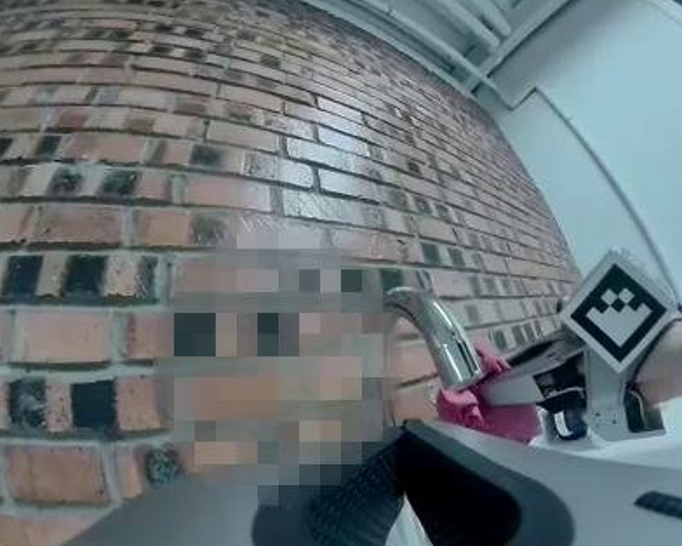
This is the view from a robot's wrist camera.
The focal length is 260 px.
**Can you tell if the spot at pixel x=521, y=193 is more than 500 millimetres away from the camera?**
Yes

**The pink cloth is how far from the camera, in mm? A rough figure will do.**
I'd say 199 millimetres.

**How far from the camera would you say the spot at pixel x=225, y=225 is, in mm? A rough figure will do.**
It's about 322 millimetres away.

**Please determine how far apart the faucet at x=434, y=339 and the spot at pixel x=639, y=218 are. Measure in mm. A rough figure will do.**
Straight line: 1473 millimetres.

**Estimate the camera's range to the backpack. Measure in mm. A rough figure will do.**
I can't answer that: there isn't a backpack in the photo.

